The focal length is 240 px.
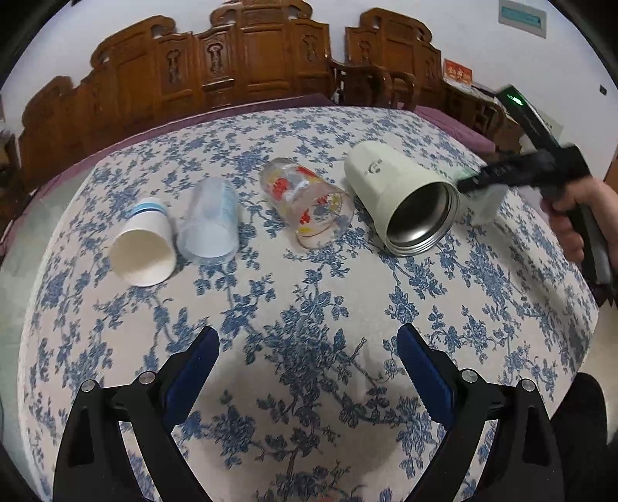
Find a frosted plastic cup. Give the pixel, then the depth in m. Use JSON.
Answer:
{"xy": [211, 224], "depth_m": 0.199}

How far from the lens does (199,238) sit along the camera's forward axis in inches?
8.21

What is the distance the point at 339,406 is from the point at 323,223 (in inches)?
6.94

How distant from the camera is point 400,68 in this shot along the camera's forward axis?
100.1cm

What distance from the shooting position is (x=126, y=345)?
0.16 metres

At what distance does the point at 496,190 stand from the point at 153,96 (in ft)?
4.55

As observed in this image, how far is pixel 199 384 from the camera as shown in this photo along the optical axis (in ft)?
0.28

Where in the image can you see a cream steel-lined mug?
(406,204)

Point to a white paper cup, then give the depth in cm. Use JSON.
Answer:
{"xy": [143, 247], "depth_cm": 18.2}

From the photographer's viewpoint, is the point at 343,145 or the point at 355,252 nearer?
the point at 355,252

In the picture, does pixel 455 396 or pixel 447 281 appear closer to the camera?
pixel 455 396

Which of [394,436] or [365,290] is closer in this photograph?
[394,436]

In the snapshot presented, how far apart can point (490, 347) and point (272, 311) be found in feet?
0.71

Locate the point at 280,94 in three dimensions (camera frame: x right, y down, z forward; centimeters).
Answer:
(-14.4, -86.0, 98.8)

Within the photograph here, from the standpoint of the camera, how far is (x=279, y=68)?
2.965 ft

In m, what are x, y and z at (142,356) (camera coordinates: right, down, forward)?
(-0.148, 0.084, 0.161)

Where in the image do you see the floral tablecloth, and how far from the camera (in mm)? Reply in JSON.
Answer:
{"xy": [309, 309], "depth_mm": 200}

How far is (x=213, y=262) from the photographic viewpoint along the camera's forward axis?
0.735 ft

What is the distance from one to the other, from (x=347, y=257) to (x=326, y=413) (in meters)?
0.15

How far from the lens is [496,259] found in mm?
241

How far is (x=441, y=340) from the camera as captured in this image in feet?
0.59
